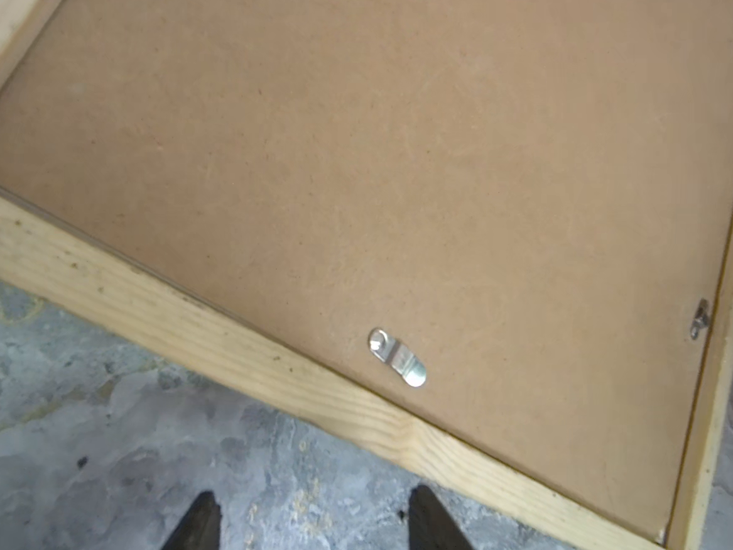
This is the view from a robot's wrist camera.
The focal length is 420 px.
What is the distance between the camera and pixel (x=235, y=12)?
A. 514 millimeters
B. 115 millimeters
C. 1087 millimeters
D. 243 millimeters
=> B
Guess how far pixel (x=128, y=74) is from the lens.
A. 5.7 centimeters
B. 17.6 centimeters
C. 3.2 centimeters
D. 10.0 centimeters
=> D
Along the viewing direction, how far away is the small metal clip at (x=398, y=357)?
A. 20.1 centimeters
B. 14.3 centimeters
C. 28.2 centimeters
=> B
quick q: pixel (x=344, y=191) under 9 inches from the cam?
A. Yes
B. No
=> A
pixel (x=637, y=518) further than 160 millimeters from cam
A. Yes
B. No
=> A
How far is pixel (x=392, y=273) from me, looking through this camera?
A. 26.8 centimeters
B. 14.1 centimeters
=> B
